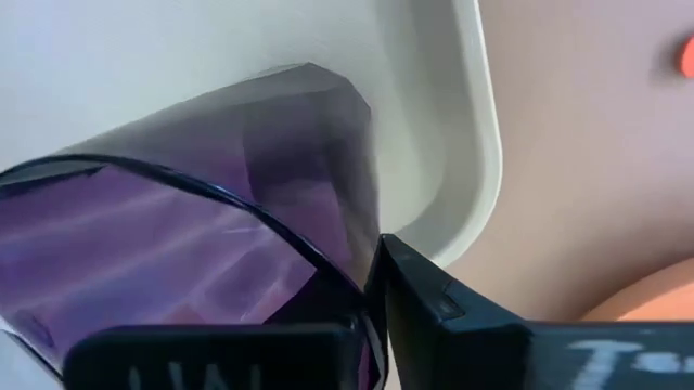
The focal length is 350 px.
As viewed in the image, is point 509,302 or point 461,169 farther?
point 509,302

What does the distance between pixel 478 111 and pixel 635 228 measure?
122 mm

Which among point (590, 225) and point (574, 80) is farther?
point (590, 225)

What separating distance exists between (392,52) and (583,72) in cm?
9.3

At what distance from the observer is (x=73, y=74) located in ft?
0.65

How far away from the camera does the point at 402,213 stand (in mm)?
217

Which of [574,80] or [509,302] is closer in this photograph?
[574,80]

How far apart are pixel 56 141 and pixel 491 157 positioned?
26.3cm

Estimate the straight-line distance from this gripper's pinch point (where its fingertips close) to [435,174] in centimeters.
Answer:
10.6

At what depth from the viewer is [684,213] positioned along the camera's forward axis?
0.20m

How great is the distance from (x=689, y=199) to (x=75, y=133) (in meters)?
0.36

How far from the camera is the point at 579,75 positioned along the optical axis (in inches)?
6.69

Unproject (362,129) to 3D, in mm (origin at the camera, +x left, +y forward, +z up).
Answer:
(-9, 194, 36)

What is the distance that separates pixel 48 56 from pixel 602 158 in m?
0.31

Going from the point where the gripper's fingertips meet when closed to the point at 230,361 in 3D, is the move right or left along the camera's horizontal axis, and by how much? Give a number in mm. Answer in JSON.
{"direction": "left", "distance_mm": 22}

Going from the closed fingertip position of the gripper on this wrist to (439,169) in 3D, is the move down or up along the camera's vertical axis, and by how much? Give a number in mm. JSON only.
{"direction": "up", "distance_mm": 33}

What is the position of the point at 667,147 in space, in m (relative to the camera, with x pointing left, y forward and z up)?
(-0.167, 0.181, 0.025)

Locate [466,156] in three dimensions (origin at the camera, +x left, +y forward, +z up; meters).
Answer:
(-0.067, 0.195, 0.022)

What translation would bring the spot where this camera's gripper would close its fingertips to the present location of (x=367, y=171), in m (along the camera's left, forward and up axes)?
(-0.002, 0.094, 0.032)

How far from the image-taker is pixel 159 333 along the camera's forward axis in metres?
0.04

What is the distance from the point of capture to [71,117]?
0.693ft

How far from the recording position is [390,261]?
8.7 centimetres

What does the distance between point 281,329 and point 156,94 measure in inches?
8.02

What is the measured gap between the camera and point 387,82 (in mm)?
182

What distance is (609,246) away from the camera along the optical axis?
0.695ft
